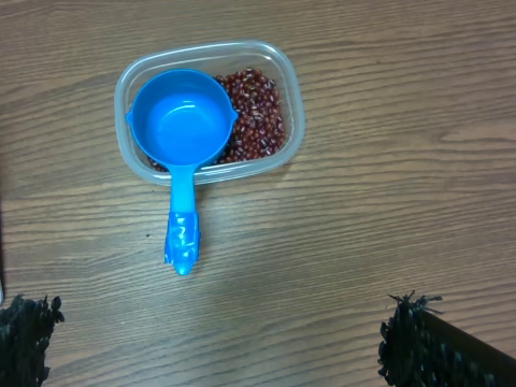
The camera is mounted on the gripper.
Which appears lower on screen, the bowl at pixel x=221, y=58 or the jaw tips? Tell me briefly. The jaw tips are lower in the photo.
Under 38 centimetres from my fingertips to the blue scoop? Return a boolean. true
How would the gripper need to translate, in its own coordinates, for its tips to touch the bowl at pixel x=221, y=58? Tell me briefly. 0.3 centimetres left, 5.0 centimetres up and 26.3 centimetres forward to reach the bowl at pixel x=221, y=58.
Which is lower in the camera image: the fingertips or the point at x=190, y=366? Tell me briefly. In the camera image, the point at x=190, y=366 appears lower than the fingertips.
